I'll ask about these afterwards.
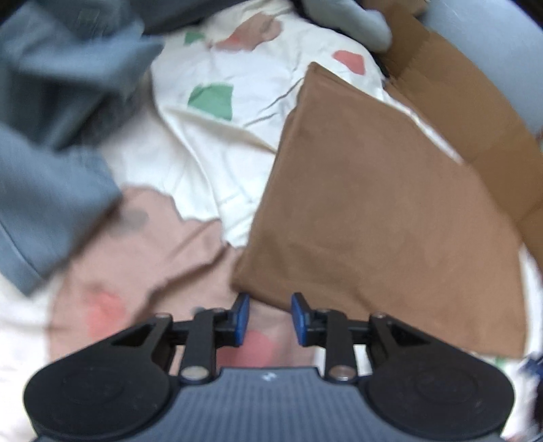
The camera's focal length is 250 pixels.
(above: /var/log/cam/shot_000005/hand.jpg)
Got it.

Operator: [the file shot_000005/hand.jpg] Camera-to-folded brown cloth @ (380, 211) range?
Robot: 24.6cm.
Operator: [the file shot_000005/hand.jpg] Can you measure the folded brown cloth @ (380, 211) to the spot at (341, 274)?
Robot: The distance is about 9.3cm.
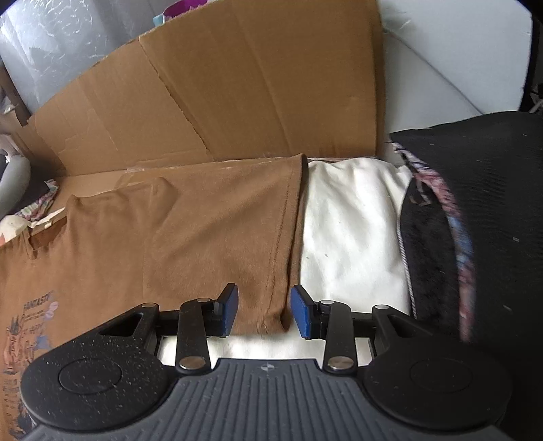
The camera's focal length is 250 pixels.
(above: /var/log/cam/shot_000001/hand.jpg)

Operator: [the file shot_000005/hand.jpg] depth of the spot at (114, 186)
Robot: Maybe 16.0cm.
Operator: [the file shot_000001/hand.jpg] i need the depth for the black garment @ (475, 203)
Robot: 8.1cm or so.
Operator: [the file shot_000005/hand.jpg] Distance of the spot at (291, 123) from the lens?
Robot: Roughly 25.1cm.
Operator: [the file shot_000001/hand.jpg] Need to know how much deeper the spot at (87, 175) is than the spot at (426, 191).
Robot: Estimated 38.5cm.
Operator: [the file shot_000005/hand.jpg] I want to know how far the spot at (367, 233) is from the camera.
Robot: The depth is 22.8cm.
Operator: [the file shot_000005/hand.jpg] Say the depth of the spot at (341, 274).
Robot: Depth: 20.1cm.
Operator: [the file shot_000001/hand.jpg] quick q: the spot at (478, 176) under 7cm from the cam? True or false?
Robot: False.
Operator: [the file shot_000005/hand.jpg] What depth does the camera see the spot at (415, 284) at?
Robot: Maybe 22.1cm.
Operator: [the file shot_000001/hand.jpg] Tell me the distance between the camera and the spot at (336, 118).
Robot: I'd say 24.8cm.
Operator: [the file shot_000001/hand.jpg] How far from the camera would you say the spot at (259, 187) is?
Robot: Depth: 26.8cm.
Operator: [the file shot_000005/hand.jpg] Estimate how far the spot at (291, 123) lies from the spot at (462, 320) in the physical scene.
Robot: 30.0cm or so.
